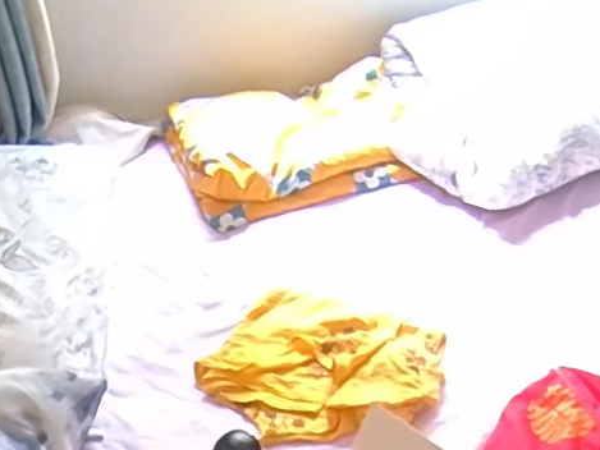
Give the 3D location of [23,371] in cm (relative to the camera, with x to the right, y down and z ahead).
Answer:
(-38.5, 20.4, 101.9)

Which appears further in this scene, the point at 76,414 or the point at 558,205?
the point at 558,205

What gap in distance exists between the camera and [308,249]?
1427 millimetres

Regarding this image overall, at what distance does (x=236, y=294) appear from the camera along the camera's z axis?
52.90 inches

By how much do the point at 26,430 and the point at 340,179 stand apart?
0.79 m

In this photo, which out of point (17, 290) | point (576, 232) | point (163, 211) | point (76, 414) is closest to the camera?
point (76, 414)

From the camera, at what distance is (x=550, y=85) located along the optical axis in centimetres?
152.6

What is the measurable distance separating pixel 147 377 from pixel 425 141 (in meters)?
0.73

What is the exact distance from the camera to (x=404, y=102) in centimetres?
161.2

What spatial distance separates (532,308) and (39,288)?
2.650ft

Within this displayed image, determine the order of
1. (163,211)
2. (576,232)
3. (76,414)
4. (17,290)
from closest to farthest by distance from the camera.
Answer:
(76,414) < (17,290) < (576,232) < (163,211)

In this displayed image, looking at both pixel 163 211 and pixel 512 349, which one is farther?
pixel 163 211

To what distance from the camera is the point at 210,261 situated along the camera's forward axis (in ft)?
4.60

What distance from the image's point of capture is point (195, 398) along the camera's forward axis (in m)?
1.11

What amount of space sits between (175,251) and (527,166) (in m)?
0.68

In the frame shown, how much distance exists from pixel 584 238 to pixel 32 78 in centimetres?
114.7

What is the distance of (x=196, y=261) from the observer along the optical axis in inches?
54.98

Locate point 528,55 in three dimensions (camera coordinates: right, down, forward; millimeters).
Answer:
(504, -373, 1622)

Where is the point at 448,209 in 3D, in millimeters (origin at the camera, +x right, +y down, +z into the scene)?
(292, -31, 1449)

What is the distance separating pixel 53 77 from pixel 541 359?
3.729 ft

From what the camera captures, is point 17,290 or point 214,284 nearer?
point 17,290

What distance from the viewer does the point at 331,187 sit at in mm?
1515

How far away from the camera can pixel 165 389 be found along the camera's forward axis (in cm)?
113.3
